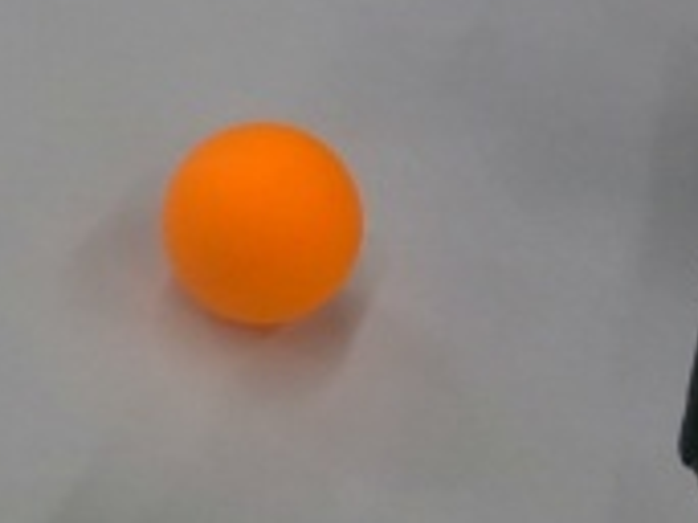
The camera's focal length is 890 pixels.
Is it the case that point column 487, row 96 lies farther from the camera than point column 397, row 185? Answer yes or no.
Yes.
What's the distance from my viewpoint to point column 618, row 222 (mm)? Tell me briefly.
248 mm or so.
Estimate how far point column 397, row 185 lies from point column 487, row 96 in the physical scene. Measure in mm. Tell me briefly.
61 mm or so.
What's the depth to point column 655, row 271 (mm)? Tell me briefly.
Somewhere near 237 mm.
